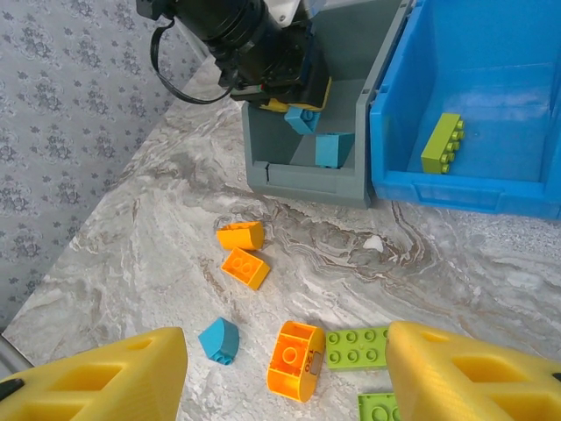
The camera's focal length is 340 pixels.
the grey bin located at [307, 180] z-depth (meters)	0.376
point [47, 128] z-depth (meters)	0.601
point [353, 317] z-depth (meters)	0.329
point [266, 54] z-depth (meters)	0.287
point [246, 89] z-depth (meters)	0.324
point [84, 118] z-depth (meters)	0.650
